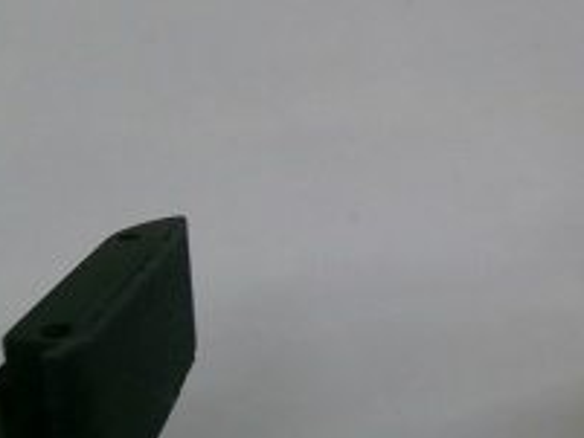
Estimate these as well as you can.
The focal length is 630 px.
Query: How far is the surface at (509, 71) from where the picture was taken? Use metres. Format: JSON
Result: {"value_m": 0.275}
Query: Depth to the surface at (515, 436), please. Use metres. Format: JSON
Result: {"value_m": 0.165}
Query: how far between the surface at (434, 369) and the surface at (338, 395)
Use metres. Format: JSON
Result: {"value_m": 0.030}
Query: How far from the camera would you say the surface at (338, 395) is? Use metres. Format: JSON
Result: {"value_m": 0.164}
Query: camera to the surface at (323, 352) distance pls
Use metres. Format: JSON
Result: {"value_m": 0.171}
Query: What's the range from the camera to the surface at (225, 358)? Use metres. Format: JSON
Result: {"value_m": 0.166}
